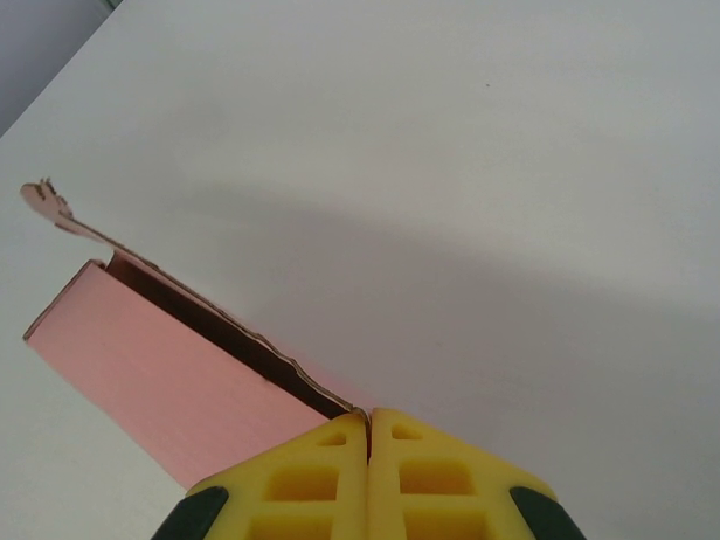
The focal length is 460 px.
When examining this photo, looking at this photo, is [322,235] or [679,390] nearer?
[679,390]

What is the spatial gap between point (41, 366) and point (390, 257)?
0.256 m

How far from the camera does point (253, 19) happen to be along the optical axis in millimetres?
473

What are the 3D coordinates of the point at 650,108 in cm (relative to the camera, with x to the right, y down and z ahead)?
(16.9, -9.4, 26.0)

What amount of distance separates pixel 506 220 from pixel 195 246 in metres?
0.212

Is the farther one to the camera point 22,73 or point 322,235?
point 22,73

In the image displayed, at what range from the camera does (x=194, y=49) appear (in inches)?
18.86

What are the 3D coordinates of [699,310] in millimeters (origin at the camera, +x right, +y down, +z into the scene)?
(151, 18, 200)

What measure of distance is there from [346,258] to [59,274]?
0.808 feet

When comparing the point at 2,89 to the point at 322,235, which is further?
the point at 2,89

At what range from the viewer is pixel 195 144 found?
390mm

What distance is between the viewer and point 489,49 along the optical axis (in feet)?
1.085

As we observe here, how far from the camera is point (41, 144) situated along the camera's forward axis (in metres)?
0.484

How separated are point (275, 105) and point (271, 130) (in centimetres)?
3.0

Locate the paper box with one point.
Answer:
[164, 378]

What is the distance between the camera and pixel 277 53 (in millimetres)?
421

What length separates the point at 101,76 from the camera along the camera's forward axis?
0.522 meters

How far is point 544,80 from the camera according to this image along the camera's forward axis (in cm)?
29.8
